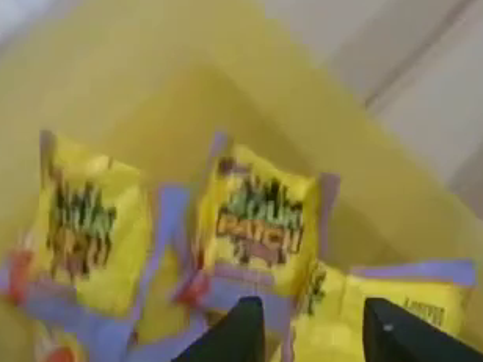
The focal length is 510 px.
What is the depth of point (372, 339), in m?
0.10
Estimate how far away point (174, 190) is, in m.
0.22
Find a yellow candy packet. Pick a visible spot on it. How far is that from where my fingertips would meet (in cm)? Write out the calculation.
Where the fingertips would meet: at (316, 319), depth ≈ 11.0 cm
Yellow candy packet: at (262, 210), depth ≈ 21.4 cm
Forward = object depth - fingertip depth = 21.4 - 11.0 = 10.4 cm
Right of the fingertips ≈ -1.3 cm
Down from the fingertips ≈ -2.7 cm
Straight-line distance = √(forward² + right² + down²) = √(10.4² + (-1.3)² + (-2.7)²) = 10.8 cm
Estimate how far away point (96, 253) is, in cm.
21.7
